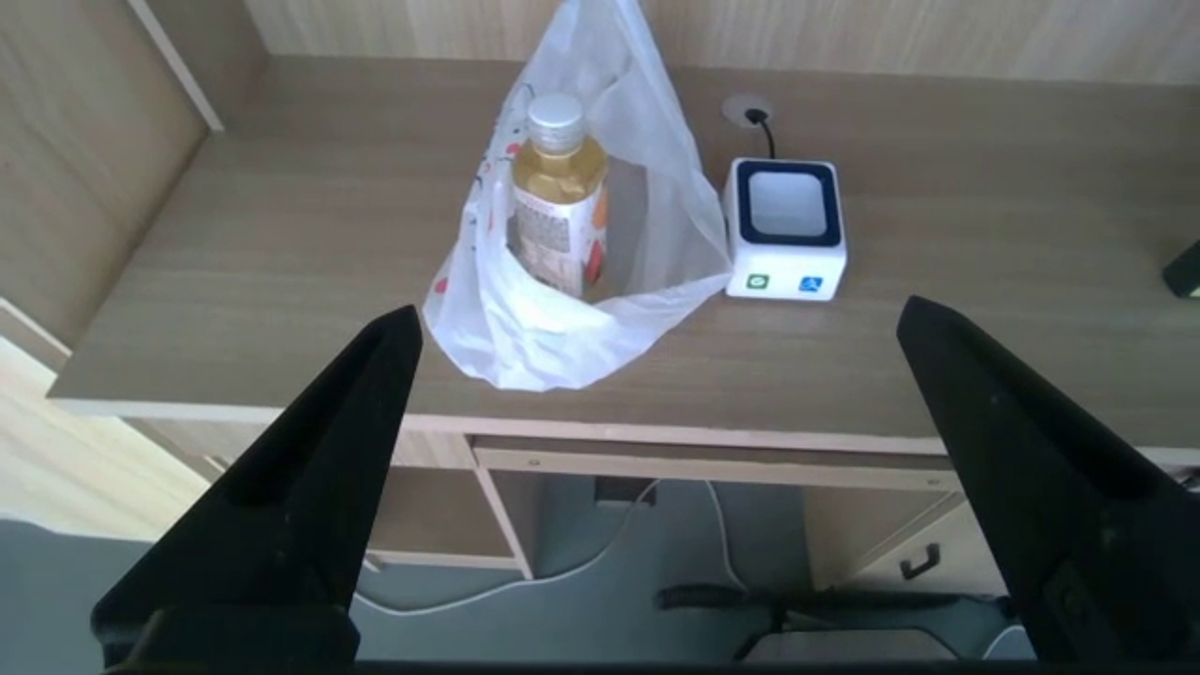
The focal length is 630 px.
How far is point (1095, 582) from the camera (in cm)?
7.9
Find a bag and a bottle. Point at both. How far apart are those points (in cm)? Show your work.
Bag: pixel (535, 340), depth ≈ 41.4 cm
Bottle: pixel (559, 165), depth ≈ 40.7 cm
Gap in the image plane ≈ 11.4 cm
Depth gap = 41.4 - 40.7 = 0.7 cm
Distance = √(gap in the image plane² + depth gap²) = √(11.4² + 0.7²) = 11.4 cm
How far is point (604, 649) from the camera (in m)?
1.007
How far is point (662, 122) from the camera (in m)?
0.547
